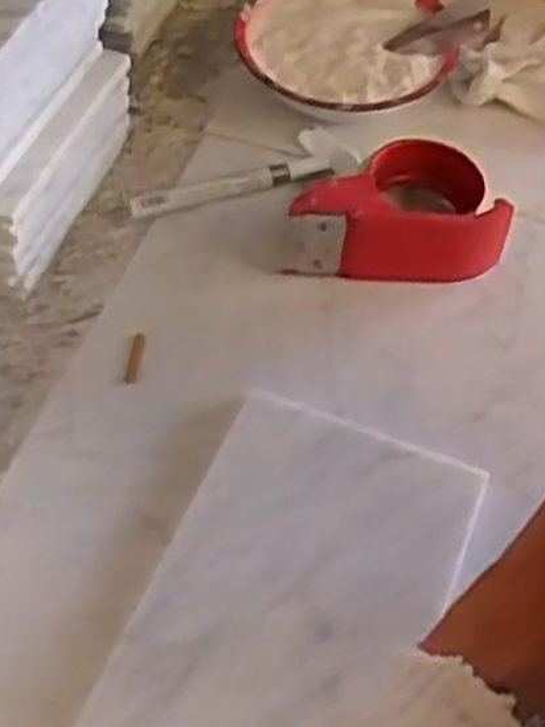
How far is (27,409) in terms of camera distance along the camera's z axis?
654 mm

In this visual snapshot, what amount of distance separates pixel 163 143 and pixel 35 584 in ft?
1.11

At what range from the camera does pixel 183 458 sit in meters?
0.62

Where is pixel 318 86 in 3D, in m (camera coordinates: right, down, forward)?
(0.032, -0.199, 0.737)

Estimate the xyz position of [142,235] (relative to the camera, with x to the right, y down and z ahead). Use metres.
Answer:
(-0.090, -0.090, 0.729)

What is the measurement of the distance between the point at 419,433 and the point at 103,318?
0.22 metres

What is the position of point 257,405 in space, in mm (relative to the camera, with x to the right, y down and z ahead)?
(-9, 25, 635)

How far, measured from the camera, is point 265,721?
53.9 cm

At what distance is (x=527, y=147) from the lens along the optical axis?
75.5 cm

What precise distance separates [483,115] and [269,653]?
0.42m

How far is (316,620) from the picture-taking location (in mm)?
568

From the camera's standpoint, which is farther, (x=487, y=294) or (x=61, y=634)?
(x=487, y=294)

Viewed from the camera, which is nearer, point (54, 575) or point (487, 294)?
point (54, 575)

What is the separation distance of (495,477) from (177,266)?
0.825ft

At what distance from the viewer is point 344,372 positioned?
65.1 cm

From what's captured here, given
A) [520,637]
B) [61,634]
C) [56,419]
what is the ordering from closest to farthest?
1. [520,637]
2. [61,634]
3. [56,419]

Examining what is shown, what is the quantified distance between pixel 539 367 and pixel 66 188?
1.062 feet

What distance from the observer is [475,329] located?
0.67 meters

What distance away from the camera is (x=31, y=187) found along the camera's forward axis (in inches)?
24.47

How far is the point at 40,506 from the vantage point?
0.60 metres

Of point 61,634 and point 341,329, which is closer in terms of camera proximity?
point 61,634

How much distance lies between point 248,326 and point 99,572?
17.7cm

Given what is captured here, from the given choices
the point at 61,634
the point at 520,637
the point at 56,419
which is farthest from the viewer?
the point at 56,419
